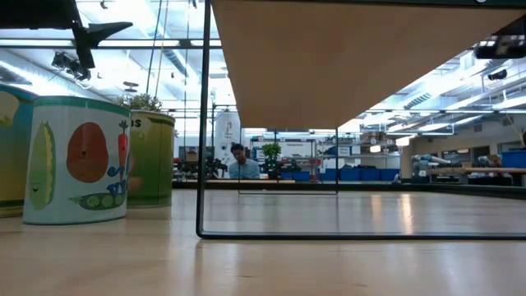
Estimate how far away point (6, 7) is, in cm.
37.8
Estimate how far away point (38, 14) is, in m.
0.398
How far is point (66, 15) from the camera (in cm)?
41.5
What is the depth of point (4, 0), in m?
0.374
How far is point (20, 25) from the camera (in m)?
0.402
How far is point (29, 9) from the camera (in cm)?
39.0
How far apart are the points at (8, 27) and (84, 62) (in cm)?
10.0
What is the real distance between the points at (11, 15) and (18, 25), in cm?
1.9
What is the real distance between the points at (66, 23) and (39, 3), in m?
0.038
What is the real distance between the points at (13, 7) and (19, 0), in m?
0.013
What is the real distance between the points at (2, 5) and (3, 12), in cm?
0.9
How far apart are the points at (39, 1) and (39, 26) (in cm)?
3.7
